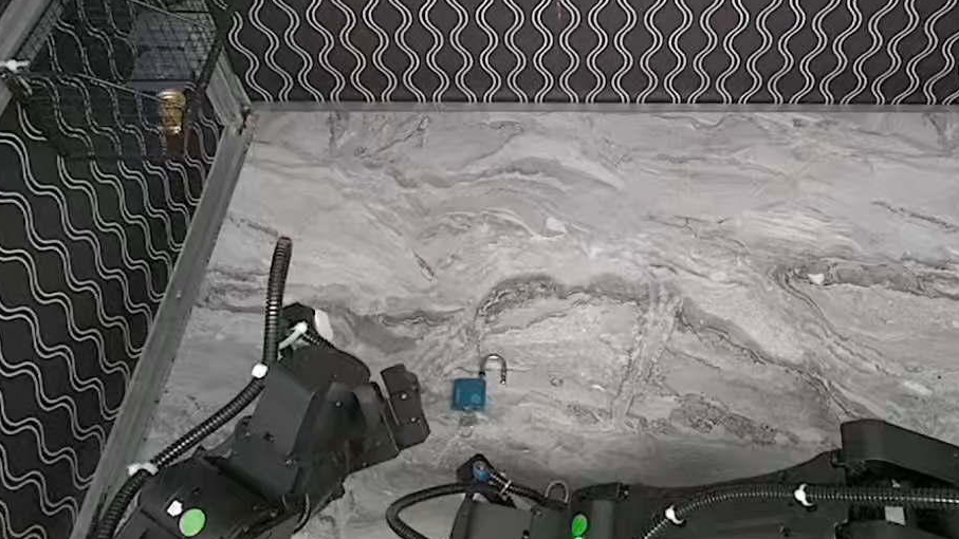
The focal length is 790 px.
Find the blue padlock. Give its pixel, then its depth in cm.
(475, 394), 92.3 cm
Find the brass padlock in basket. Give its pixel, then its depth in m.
(169, 98), 0.823 m
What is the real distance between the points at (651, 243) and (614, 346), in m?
0.165
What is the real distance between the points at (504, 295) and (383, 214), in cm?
21.8
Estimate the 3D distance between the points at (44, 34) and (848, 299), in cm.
94.6
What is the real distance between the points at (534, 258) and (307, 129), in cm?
42.1
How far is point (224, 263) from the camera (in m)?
1.043
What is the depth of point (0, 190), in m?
0.750
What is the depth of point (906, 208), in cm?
110.7
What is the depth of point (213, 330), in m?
0.989
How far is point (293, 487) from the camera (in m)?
0.525
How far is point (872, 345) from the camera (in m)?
0.977
